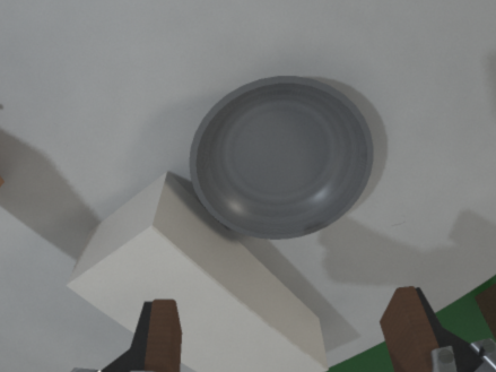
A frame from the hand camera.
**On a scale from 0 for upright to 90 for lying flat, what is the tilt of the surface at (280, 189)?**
89°

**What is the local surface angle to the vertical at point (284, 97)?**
56°

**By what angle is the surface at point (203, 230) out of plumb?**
0°

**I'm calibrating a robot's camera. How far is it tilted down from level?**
58°

